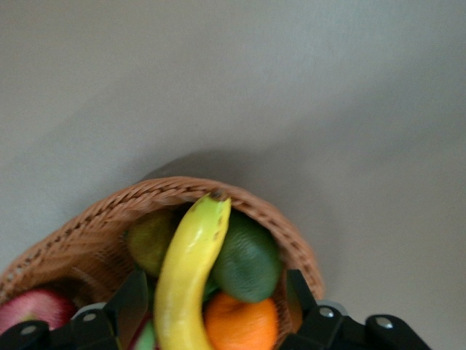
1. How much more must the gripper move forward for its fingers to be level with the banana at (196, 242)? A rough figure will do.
4 centimetres
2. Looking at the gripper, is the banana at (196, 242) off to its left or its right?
Left
